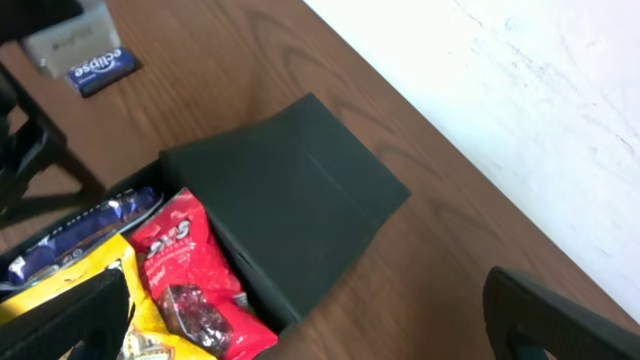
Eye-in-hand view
**Question:** For a narrow frame that holds only half the photo, right or left, which half should go in so the red snack packet at (189, 280) is excluded?
Options: left | right
**Answer:** right

**Question:** On which side of the red snack packet at (189, 280), right or left as the camera sees it, should a brace go so it doesn't tip when the gripper pushes it sideways?
Options: left | right
**Answer:** left

